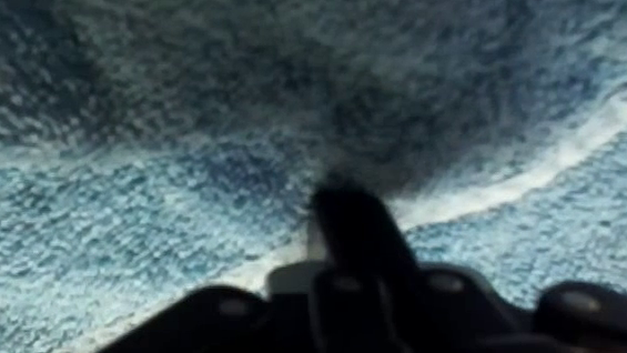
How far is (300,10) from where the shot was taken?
0.144m

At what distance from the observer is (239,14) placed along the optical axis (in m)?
0.144

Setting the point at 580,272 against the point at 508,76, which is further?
the point at 580,272

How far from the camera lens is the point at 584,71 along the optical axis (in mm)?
150

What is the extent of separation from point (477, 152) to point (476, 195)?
0.011m

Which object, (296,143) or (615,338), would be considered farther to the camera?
(296,143)

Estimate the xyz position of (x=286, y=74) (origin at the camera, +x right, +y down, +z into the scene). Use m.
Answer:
(-0.005, -0.019, 0.150)

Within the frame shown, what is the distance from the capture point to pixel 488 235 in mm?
178

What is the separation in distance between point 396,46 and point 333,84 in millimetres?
13

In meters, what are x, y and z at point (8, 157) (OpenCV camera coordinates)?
(-0.057, -0.004, 0.146)

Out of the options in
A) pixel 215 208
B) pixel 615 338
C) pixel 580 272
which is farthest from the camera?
pixel 580 272

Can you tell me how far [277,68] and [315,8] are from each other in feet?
0.043

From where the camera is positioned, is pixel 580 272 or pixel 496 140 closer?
pixel 496 140

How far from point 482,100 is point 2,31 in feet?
0.286

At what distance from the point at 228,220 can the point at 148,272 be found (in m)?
0.022

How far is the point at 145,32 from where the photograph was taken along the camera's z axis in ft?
0.470

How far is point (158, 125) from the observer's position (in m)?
0.151

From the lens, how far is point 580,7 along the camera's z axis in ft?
0.479

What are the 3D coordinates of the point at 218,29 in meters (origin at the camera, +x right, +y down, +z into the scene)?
(-0.017, -0.026, 0.144)

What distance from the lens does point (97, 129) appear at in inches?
5.83

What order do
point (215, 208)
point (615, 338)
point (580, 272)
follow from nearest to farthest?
1. point (615, 338)
2. point (215, 208)
3. point (580, 272)

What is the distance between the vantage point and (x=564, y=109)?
0.152 meters

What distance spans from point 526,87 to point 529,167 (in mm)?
16
